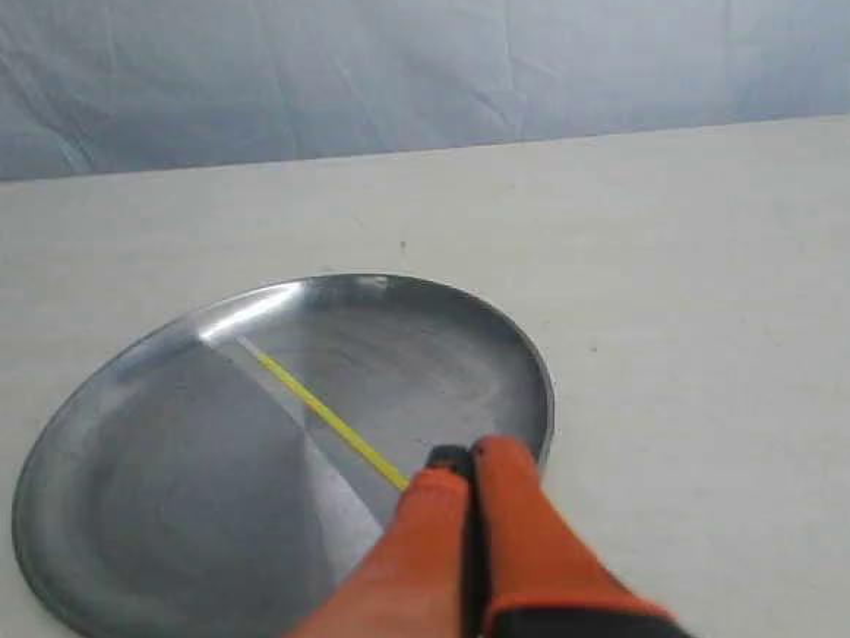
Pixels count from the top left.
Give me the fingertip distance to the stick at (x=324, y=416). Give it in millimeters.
274
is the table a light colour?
yes, the table is a pale off-white.
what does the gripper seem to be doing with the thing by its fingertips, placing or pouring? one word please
placing
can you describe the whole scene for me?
a round metal plate sits on a pale table, with a thin yellow stick-like thing lying over it. orange gripper fingers reach in from the bottom of the view. a wrinkled, bluish-grey sheet hangs behind the table.
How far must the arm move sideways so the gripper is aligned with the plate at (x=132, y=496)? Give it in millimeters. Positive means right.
-159
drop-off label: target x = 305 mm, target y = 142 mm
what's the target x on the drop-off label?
305 mm
